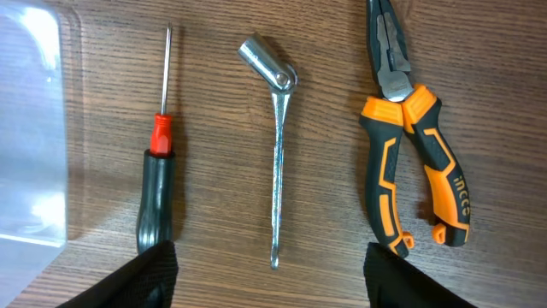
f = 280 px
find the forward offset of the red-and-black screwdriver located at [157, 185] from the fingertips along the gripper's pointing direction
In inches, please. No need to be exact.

3

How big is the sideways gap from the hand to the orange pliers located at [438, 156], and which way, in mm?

92 to the right

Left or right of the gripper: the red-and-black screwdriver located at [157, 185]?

left

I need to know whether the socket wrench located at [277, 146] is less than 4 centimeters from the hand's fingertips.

no

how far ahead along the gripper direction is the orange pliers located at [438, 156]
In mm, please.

66

